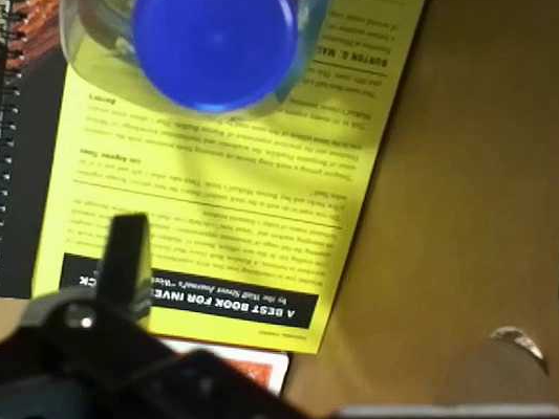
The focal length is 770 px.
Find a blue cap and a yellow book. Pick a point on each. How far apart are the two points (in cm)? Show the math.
Blue cap: at (216, 15), depth ≈ 13.3 cm
Yellow book: at (249, 185), depth ≈ 34.2 cm
Offset across the image ≈ 3.7 cm
Depth offset = 34.2 − 13.3 = 20.9 cm
Distance = √(offset across the image² + depth offset²) = √(3.7² + 20.9²) = 21.2 cm
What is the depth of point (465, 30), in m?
0.281
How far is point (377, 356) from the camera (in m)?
0.307
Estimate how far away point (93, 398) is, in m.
0.108
